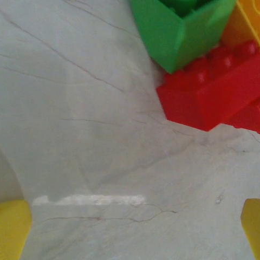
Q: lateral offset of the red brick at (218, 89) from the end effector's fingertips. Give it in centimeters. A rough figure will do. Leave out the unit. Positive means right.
3

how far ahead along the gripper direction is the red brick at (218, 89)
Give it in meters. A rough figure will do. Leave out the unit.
0.02

